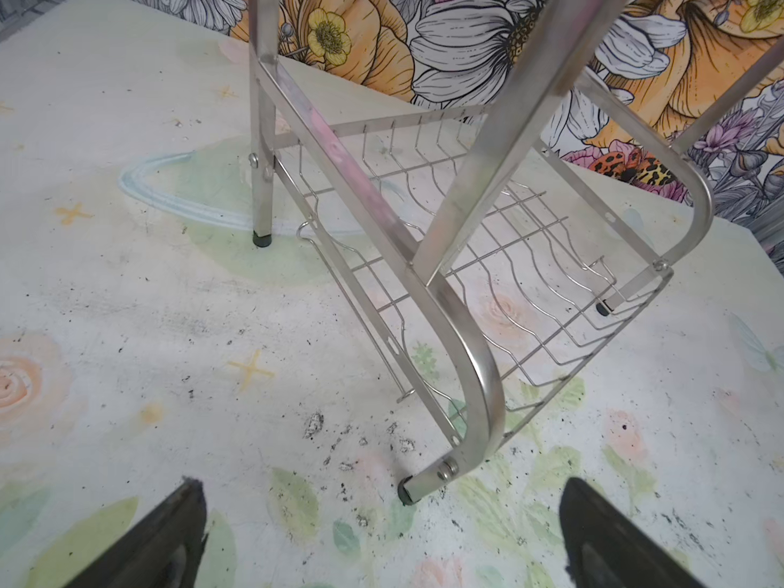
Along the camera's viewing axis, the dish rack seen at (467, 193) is 12 cm out.
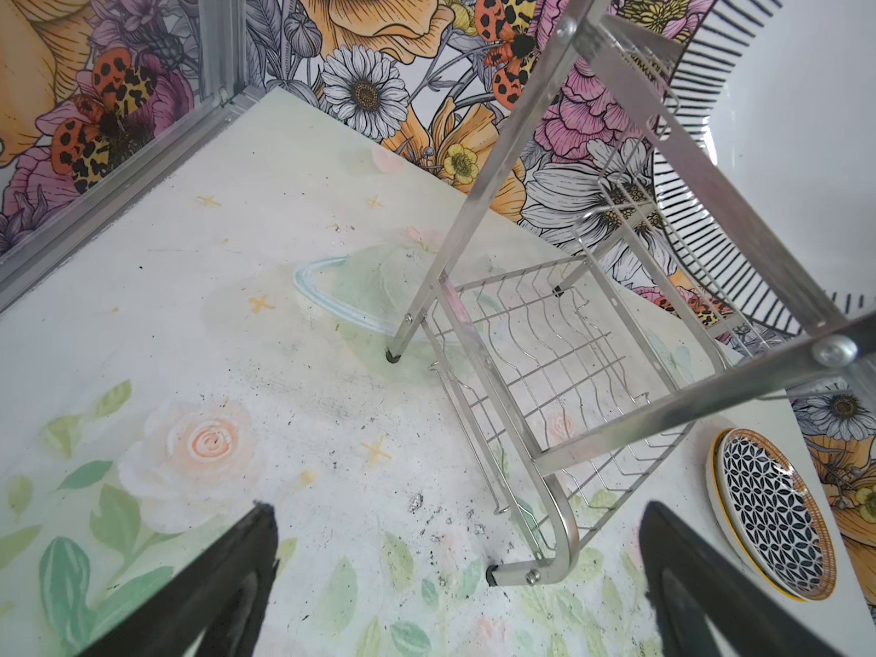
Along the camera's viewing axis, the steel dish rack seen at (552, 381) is 51 cm out.
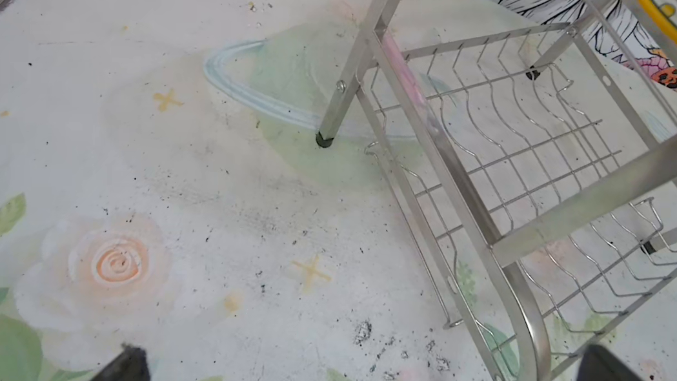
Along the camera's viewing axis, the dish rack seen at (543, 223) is 20 cm out.
